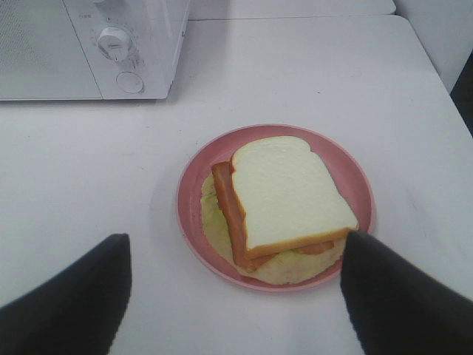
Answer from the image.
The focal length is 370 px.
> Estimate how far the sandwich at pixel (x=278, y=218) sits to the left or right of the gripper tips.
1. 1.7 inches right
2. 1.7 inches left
1
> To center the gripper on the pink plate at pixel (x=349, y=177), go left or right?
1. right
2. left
1
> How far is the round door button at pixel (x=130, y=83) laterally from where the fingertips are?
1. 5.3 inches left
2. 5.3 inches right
1
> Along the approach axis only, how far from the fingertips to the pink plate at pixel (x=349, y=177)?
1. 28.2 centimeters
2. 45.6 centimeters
1
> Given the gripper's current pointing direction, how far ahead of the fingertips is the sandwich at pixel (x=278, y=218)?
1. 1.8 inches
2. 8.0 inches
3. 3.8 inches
2
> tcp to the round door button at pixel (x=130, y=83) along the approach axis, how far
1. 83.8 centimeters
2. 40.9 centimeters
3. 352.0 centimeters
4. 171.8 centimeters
2
